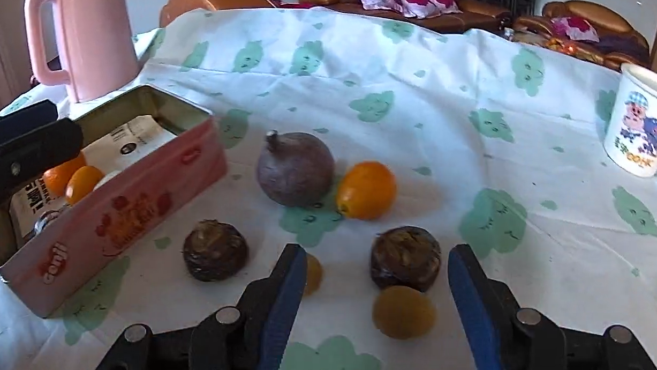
farther from camera (the small orange at column 367, row 190 vs the white cartoon mug at column 652, row 110) = the white cartoon mug
3D dist the small orange at column 367, row 190 to the white cartoon mug at column 652, row 110 = 28.0 cm
the small orange at column 367, row 190 real width = 3.6 cm
